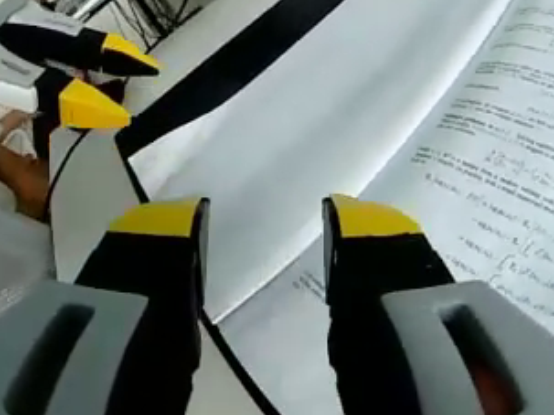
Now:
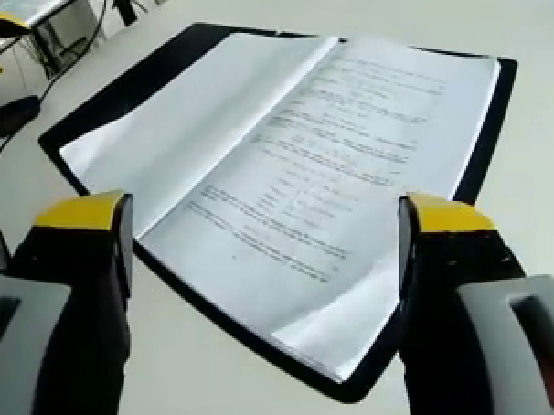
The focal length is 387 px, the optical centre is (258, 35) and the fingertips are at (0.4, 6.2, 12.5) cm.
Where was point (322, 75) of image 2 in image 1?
[514, 39]
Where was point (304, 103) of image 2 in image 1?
[497, 88]
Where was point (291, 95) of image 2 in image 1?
[472, 73]
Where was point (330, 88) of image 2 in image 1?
[532, 61]
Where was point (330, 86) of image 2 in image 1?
[532, 58]
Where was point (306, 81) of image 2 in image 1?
[489, 48]
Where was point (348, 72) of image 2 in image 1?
[553, 32]
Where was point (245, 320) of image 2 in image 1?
out of view
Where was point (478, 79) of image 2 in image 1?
out of view
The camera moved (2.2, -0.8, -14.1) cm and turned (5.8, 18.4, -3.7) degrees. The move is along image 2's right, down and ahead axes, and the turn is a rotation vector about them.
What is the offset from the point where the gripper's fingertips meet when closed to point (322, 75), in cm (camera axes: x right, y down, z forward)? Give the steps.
In image 1: (514, 39)
Lens distortion: too large to triangulate
Depth by eye ≈ 37.5 cm
Right of the camera ≈ 6.3 cm
Down from the camera ≈ 4.0 cm
From the fingertips = (right, down, depth) - fingertips = (6.3, 4.0, 37.5) - (0.4, 6.2, 12.5) = (5.9, -2.2, 25.0) cm
Between the fingers? no
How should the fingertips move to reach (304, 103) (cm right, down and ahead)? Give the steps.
In image 1: (497, 88)
Lens distortion: too large to triangulate
Depth by eye ≈ 34.8 cm
Right of the camera = (x - centre x) × depth / focal length = (304 - 258) × 34.8 / 387 = 4.1 cm
Down from the camera = (y - centre y) × depth / focal length = (103 - 35) × 34.8 / 387 = 6.1 cm
From the fingertips = (right, down, depth) - fingertips = (4.1, 6.1, 34.8) - (0.4, 6.2, 12.5) = (3.7, -0.1, 22.3) cm
Between the fingers? no
